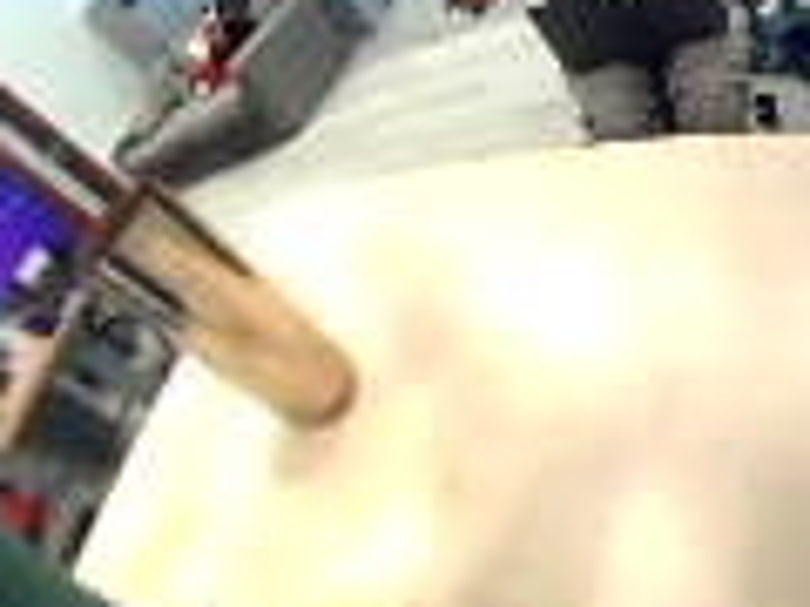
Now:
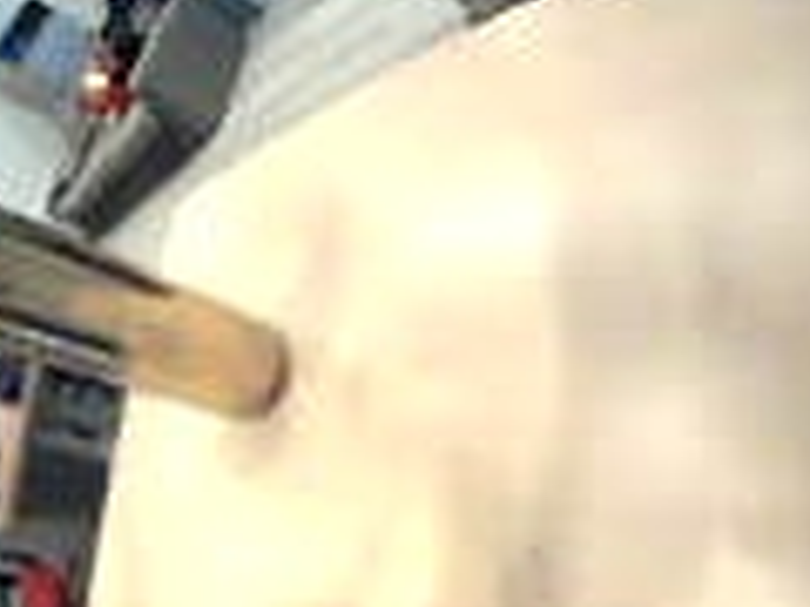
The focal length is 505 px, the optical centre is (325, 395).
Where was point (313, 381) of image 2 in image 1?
[367, 411]
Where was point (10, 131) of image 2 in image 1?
[98, 69]
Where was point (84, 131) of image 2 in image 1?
[170, 93]
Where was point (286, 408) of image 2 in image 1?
[337, 428]
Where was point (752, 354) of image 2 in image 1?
[744, 497]
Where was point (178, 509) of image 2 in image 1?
[200, 486]
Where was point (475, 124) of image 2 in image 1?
[570, 233]
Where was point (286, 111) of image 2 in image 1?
[374, 137]
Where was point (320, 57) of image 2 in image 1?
[419, 94]
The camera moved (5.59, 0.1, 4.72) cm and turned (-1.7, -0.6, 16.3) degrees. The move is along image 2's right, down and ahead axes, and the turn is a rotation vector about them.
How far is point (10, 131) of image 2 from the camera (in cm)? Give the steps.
Same point in image 1: (98, 69)
Lens distortion: too large to triangulate
Estimated depth ≈ 324.9 cm
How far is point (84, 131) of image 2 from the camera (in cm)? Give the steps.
Same point in image 1: (170, 93)
Lens distortion: too large to triangulate
Estimated depth ≈ 342.9 cm
